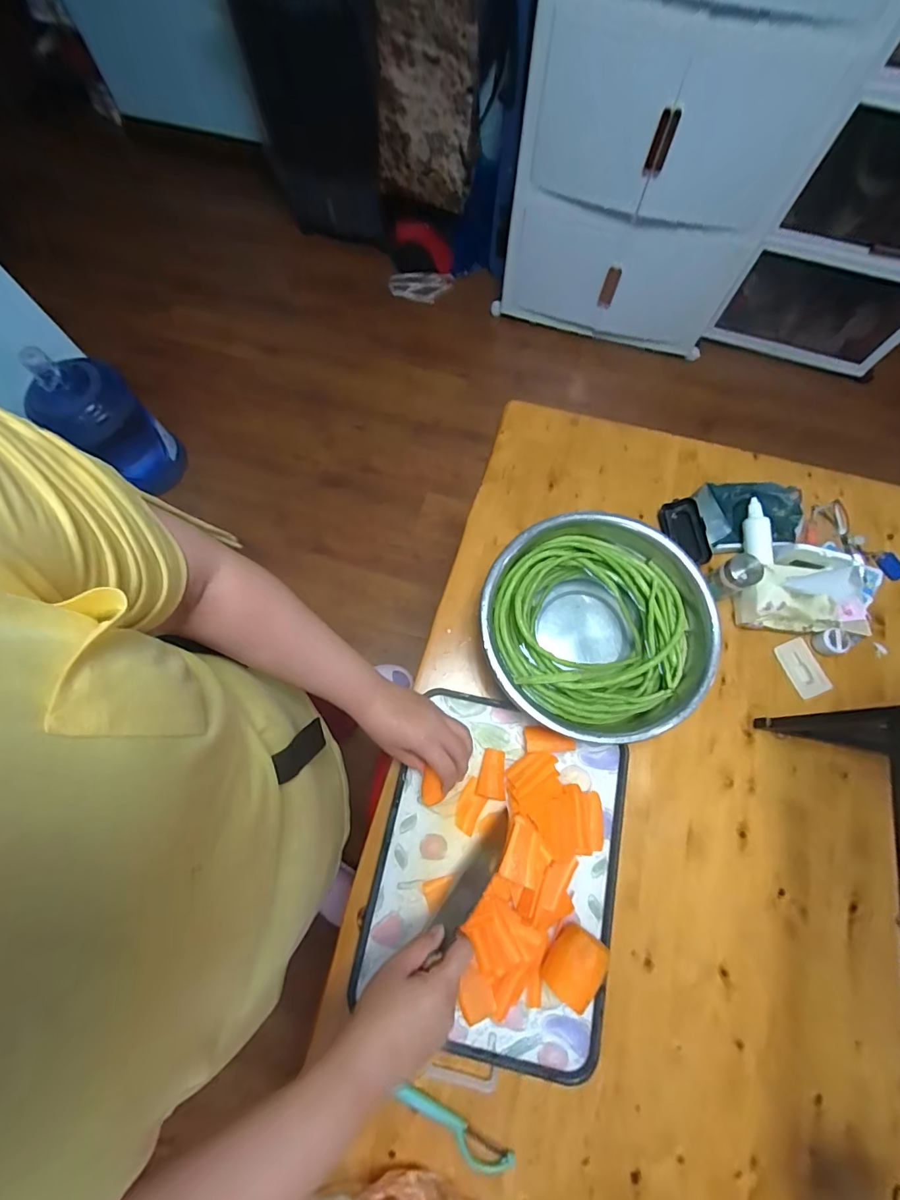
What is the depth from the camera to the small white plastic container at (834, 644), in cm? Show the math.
Edge pixels: (810, 645), (857, 638)
Actual size parallel to the image plane ≈ 6.6 cm
Size in the image = √((857 − 810)² + (645 − 638)²) = 48 px
Focal length ≈ 450 px
Distance from the camera = focal length × actual size / size in the image = 450 × 6.6 / 48 = 61.9 cm
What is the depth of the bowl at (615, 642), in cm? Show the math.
Edge pixels: (480, 628), (720, 628)
Actual size parallel to the image plane ≈ 32.2 cm
Size in the image = 720 − 480 = 240 px
Distance from the camera = focal length × actual size / size in the image = 450 × 32.2 / 240 = 60.4 cm
